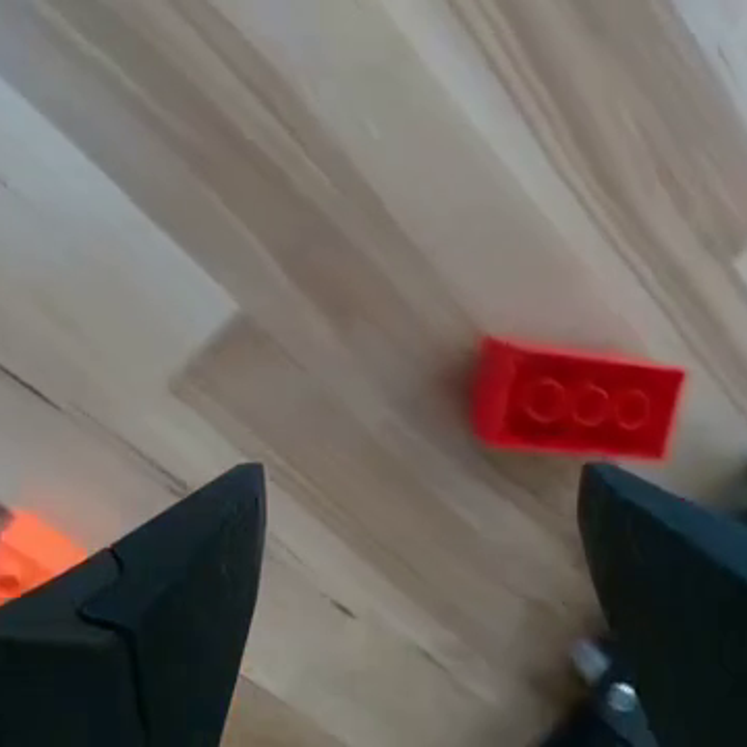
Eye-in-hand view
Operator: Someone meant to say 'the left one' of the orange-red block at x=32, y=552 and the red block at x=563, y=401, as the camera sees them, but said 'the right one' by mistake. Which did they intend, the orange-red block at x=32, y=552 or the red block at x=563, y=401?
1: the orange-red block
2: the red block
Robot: 1
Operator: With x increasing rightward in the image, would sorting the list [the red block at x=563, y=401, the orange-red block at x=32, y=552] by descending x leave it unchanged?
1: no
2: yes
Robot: 2
